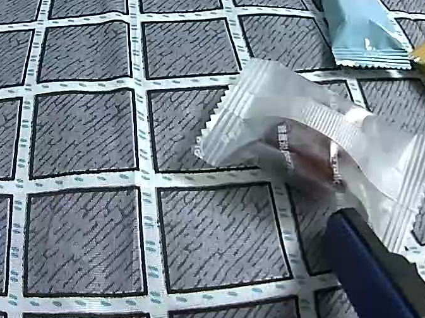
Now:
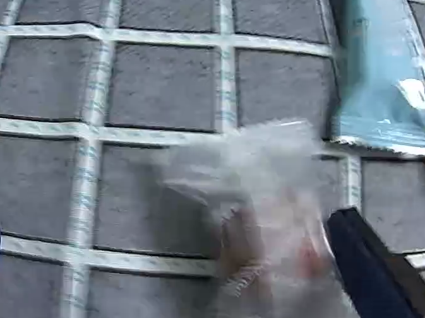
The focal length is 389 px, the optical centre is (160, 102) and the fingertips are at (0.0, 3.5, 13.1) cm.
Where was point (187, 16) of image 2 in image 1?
[196, 0]
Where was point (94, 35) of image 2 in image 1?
[123, 19]
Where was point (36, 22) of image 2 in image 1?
[69, 16]
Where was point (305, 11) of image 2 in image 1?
out of view
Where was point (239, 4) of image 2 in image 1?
out of view
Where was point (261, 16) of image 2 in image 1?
out of view
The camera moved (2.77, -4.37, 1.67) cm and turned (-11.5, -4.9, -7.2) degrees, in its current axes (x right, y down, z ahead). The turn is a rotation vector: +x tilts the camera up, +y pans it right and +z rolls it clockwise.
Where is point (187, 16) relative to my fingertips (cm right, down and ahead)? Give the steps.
Same point in image 1: (196, 0)
Lens distortion: small
Without the rotation = (196, 0) rotated by (11.5, 4.9, 7.2) degrees = (253, -83)
Shift in y = -83 - 16 = -99 px
Pixels from centre = -83 - 102 = -185 px
Depth = (focal length · move down - pixels from centre · move ahead) / shift = (389 · (-4.37) - (-185) · 1.67) / (-99) = (-1699.93 - (-308.95)) / (-99) = -1390.98 / (-99) = 14.1 cm
Right of the camera = (x - centre x) · depth / focal length = (187 - 160) · 14.1 / 389 = 1.0 cm
Down from the camera = (y - centre y) · depth / focal length = (16 - 102) · 14.1 / 389 = -3.1 cm
Offset = (right, down, depth) - fingertips = (1.0, -3.1, 14.1) - (0.0, 3.5, 13.1) = (1.0, -6.6, 1.0) cm
Is that point where the fingertips would close? no
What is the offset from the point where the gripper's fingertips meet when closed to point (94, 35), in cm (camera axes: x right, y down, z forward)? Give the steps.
Same point in image 1: (123, 19)
Lens distortion: small
Without the rotation = (123, 19) rotated by (11.5, 4.9, 7.2) degrees = (172, -69)
Shift in y = -69 - 35 = -104 px
Pixels from centre = -69 - 102 = -171 px
Depth = (focal length · move down - pixels from centre · move ahead) / shift = (389 · (-4.37) - (-171) · 1.67) / (-104) = (-1699.93 - (-285.57)) / (-104) = -1414.36 / (-104) = 13.6 cm
Right of the camera = (x - centre x) · depth / focal length = (94 - 160) · 13.6 / 389 = -2.3 cm
Down from the camera = (y - centre y) · depth / focal length = (35 - 102) · 13.6 / 389 = -2.3 cm
Offset = (right, down, depth) - fingertips = (-2.3, -2.3, 13.6) - (0.0, 3.5, 13.1) = (-2.3, -5.8, 0.5) cm
Is that point where the fingertips would close? no
